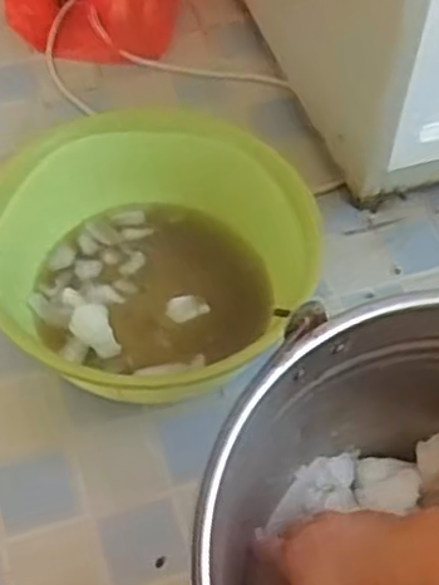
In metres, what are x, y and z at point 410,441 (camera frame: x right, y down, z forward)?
(0.143, 0.111, 0.585)

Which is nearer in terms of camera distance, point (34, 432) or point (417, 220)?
point (34, 432)

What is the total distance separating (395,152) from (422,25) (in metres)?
0.133

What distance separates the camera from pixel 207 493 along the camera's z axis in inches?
15.74

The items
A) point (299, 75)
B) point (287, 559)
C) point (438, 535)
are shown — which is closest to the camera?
point (438, 535)

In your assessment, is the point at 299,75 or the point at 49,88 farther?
the point at 299,75

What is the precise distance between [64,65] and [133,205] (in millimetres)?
264

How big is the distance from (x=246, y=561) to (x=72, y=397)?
0.302 meters

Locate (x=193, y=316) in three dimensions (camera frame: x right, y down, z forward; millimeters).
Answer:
(-25, 24, 767)

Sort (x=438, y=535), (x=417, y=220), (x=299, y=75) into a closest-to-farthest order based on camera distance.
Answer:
(x=438, y=535) < (x=417, y=220) < (x=299, y=75)

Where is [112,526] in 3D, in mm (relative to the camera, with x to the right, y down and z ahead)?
(-93, 203, 682)

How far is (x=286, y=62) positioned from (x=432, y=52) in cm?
52.1

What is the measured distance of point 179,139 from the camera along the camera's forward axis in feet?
2.604

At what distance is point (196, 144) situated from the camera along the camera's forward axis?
0.788 metres

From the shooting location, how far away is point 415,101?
0.744 meters

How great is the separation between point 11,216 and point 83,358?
160mm

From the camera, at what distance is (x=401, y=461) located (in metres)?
0.582

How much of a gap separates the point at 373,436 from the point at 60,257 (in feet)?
1.232

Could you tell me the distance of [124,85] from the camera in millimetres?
1008

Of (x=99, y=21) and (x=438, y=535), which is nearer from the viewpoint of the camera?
(x=438, y=535)

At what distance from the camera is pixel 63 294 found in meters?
0.771

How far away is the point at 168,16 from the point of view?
0.986 metres

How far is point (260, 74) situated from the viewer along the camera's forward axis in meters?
0.985
